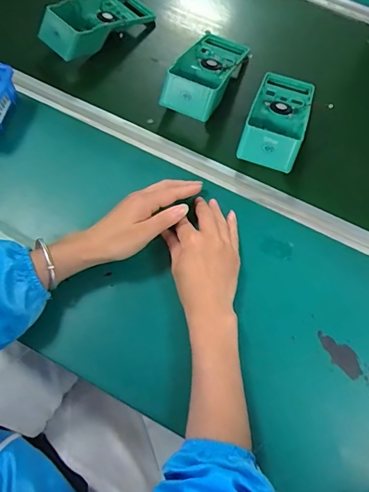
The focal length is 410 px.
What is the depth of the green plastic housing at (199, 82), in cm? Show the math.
Endpoints: (225, 39), (177, 112)
True size ≈ 13.5 cm
Apparent size = √((225 - 177)² + (112 - 39)²) = 87 px
Distance from the camera = focal length · true size / apparent size = 410 · 13.5 / 87 = 63.6 cm
